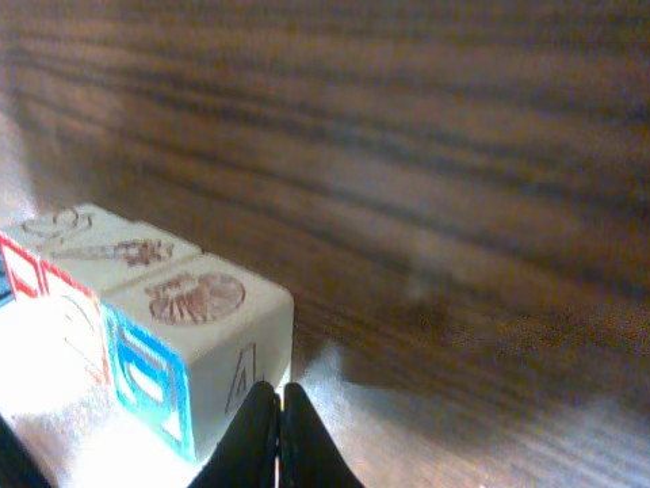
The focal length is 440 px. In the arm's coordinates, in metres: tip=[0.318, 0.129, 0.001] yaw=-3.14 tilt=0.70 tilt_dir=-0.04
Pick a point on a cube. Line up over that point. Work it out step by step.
Cube: at (199, 320)
Spot straight below the gripper: (307, 375)
Gap right in the image ~ -0.012 m
Gap up in the image ~ 0.020 m
Image right, in the arm's axes = (cos(yaw), sin(yaw)) = (cos(-3.14), sin(-3.14)) = (-1.000, -0.002)
Image up, in the arm's axes = (-sin(yaw), cos(yaw)) = (0.002, -1.000)
Move = gap right * image right + gap up * image up = -0.012 * (-1.000, -0.002) + 0.020 * (0.002, -1.000) = (0.012, -0.020) m
New position = tip + move = (0.318, 0.129) + (0.012, -0.020) = (0.330, 0.109) m
Length of the move = sqrt(0.012**2 + (-0.020)**2) = 0.023 m
Lined up before the move (within 0.02 m)? 0.023 >= 0.02, so no
